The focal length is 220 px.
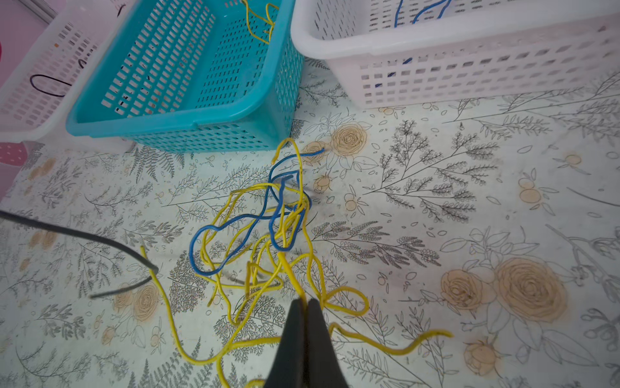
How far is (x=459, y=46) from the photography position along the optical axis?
5.52 inches

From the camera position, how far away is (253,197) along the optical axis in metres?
0.252

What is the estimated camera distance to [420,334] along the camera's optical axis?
6.31 inches

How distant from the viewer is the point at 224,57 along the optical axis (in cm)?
37.0

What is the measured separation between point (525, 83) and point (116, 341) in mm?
466

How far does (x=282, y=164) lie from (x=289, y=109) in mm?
58

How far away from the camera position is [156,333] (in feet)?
0.754

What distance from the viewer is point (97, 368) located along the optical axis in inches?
9.37

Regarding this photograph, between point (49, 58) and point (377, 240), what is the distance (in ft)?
2.134

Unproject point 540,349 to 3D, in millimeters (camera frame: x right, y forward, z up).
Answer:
(150, 139, -96)

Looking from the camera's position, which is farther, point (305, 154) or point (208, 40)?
point (208, 40)

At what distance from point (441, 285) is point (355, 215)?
84 mm

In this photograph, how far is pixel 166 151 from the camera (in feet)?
0.996

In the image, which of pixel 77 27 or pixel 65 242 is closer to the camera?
pixel 65 242

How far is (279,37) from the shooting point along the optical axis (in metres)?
0.168

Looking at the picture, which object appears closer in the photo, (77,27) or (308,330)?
(308,330)

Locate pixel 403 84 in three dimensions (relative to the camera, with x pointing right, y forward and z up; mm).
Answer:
(84, 187, 84)

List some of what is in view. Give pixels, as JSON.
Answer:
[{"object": "yellow strand", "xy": [290, 272]}]
